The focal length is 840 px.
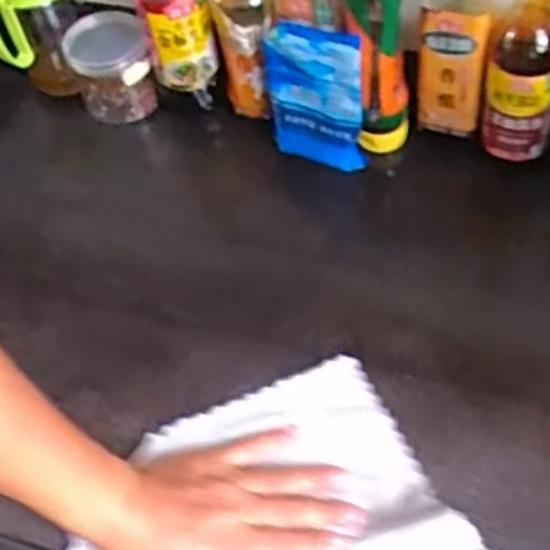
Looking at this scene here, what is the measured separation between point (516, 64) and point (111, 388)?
44.8 cm

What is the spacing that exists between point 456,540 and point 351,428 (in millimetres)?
126

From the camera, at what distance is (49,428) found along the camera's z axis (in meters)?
0.578

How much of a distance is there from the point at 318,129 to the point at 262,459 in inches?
13.11

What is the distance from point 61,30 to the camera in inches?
36.53

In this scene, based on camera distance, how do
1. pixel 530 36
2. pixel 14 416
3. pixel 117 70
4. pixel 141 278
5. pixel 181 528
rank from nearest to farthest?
pixel 14 416 → pixel 181 528 → pixel 530 36 → pixel 141 278 → pixel 117 70

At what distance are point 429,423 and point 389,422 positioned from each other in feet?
0.115

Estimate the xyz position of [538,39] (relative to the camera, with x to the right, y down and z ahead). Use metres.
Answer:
(0.221, -0.198, 0.693)

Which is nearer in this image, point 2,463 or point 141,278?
point 2,463

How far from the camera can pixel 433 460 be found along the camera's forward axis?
66.8 cm

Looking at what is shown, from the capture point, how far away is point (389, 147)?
0.856m

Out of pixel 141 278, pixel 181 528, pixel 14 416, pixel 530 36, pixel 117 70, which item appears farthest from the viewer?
pixel 117 70

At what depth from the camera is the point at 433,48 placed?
0.760m

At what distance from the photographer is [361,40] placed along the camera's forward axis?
29.05 inches

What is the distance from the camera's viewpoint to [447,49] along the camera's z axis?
2.476 ft

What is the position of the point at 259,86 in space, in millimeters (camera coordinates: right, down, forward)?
(-15, -190, 856)

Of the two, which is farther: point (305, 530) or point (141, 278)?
point (141, 278)

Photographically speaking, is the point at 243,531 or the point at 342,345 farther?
the point at 342,345

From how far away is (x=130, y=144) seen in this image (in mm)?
920

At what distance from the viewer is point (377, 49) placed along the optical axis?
2.425 ft

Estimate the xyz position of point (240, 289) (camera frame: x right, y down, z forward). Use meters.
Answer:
(-0.031, 0.013, 0.776)

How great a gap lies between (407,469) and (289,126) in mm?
363

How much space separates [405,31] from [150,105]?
301 millimetres
